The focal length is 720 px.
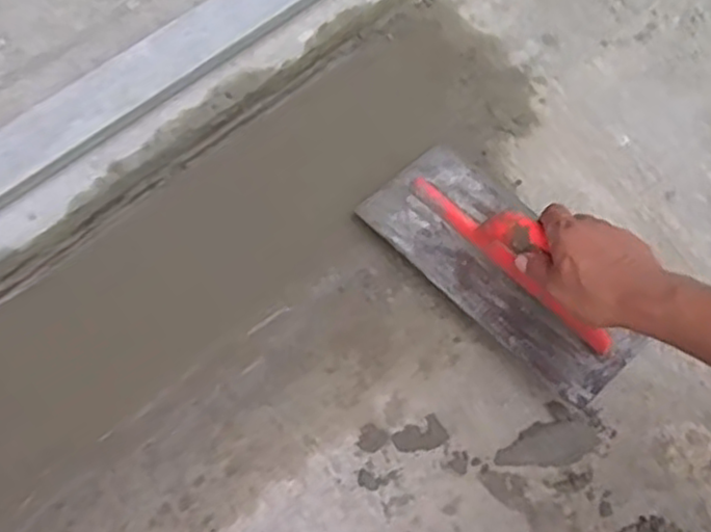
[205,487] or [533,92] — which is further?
[533,92]

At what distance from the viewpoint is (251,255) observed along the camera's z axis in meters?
0.73

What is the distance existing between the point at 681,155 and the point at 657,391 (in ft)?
0.87

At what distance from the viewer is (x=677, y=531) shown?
24.37 inches

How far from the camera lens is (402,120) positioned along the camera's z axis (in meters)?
0.77

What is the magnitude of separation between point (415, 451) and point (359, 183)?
27.4 cm

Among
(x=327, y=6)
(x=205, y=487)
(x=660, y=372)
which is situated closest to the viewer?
(x=205, y=487)

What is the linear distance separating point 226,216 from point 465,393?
31.4cm

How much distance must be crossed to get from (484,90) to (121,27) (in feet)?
1.25

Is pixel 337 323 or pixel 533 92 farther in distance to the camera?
pixel 533 92

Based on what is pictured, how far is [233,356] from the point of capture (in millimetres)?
656

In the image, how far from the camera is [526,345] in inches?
24.79

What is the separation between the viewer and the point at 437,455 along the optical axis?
0.64m

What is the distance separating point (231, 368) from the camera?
652 millimetres

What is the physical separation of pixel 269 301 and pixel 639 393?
353 mm

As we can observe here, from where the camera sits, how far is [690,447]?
2.123 ft

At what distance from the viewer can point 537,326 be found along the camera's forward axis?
2.095ft

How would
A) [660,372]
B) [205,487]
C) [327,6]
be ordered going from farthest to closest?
[327,6] > [660,372] > [205,487]

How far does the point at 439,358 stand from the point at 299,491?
0.17 meters

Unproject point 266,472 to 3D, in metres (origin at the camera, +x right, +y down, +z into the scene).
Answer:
(-0.076, 0.177, 0.619)

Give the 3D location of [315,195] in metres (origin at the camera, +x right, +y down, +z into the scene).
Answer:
(-0.042, -0.074, 0.755)

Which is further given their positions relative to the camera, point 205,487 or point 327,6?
point 327,6

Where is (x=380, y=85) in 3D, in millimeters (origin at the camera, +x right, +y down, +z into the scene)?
(28, -198, 790)
